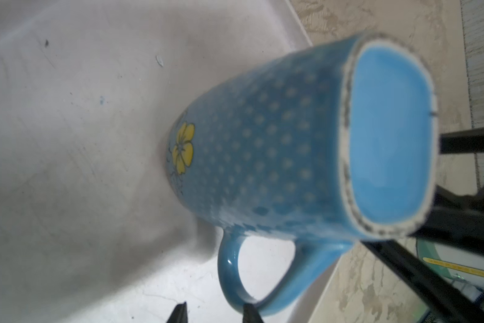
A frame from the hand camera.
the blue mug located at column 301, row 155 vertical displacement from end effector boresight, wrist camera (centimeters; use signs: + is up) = 6.9
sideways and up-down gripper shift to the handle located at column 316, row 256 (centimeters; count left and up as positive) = [-3.5, 3.4]
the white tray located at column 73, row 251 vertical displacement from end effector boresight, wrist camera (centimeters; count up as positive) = 0.4
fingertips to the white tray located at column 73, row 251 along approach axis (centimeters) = 2.3
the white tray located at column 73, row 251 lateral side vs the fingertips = left
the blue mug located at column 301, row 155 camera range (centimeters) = 5.3
